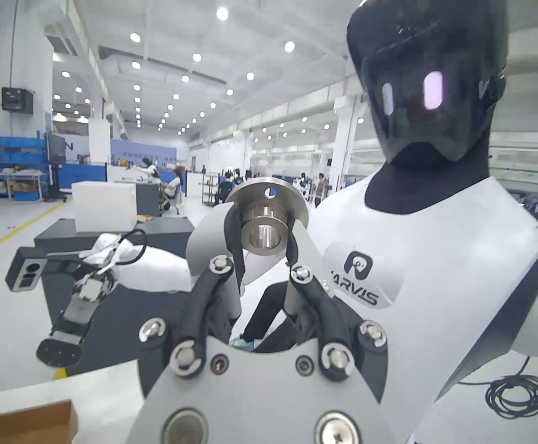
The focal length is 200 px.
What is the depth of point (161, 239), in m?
1.099
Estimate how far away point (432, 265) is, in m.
0.194
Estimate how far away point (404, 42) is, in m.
0.195
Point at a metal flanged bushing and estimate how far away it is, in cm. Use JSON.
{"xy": [270, 202], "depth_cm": 13.5}
